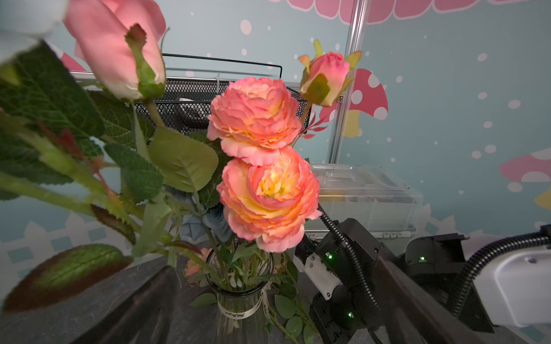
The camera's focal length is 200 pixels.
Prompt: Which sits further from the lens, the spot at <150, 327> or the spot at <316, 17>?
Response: spot at <316, 17>

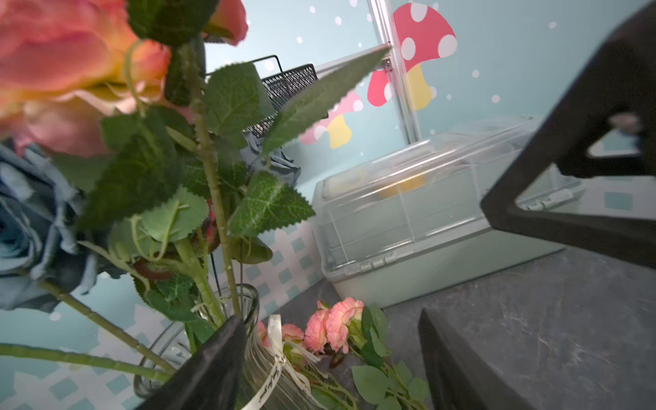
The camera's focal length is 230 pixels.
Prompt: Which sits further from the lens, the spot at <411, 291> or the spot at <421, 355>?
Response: spot at <411, 291>

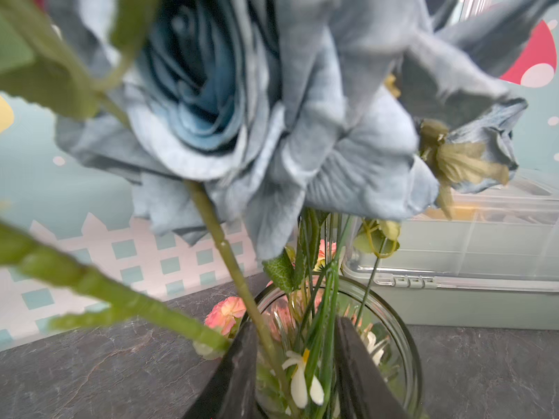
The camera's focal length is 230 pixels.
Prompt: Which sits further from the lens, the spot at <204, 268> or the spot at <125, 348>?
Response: spot at <204, 268>

